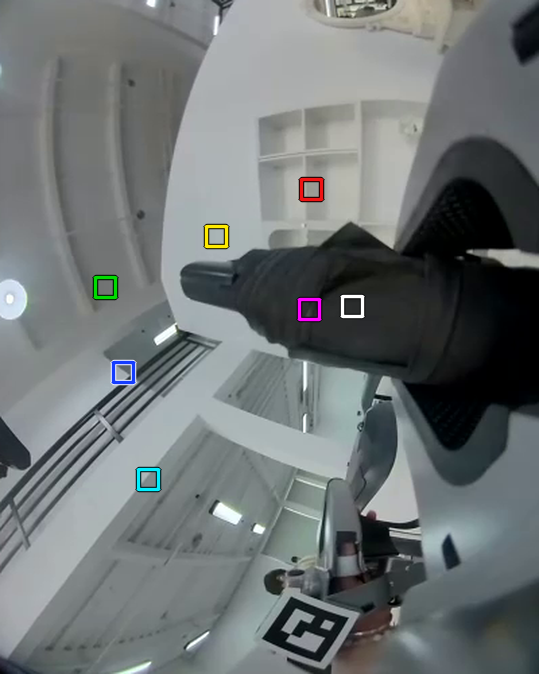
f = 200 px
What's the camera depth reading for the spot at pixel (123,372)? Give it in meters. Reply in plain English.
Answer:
Roughly 2.81 m from the viewpoint.
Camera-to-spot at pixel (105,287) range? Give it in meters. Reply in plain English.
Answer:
Somewhere near 4.10 m.
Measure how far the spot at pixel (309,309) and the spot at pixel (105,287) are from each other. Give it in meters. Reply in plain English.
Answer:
It comes to 5.72 m.
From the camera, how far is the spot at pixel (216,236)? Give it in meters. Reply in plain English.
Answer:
1.80 m, roughly.
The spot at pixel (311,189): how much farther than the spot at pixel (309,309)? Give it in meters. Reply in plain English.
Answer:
Depth difference is 1.00 m.
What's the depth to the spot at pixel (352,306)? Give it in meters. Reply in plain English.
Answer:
It's 0.08 m away.
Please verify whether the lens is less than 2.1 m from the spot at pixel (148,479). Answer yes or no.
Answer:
Yes
